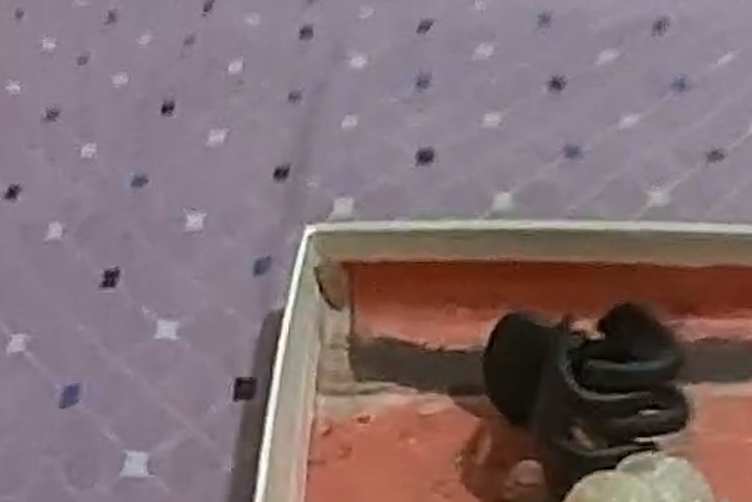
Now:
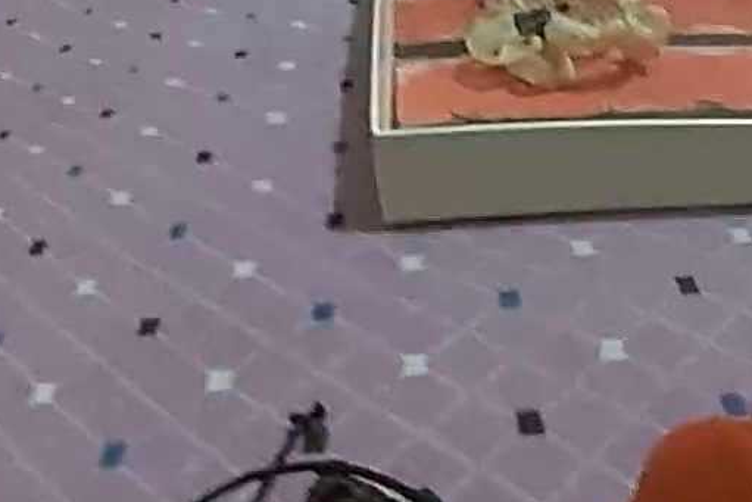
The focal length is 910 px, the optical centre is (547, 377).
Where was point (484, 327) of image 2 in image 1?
out of view
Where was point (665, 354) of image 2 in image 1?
out of view
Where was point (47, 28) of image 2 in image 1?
out of view
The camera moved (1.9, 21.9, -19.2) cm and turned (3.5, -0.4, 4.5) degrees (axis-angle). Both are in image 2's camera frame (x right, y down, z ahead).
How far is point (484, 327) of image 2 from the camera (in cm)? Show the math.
Same point in image 1: out of view, so can't triangulate
Depth ≈ 25.3 cm
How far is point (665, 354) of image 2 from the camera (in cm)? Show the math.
Same point in image 1: out of view, so can't triangulate
Depth ≈ 24.8 cm
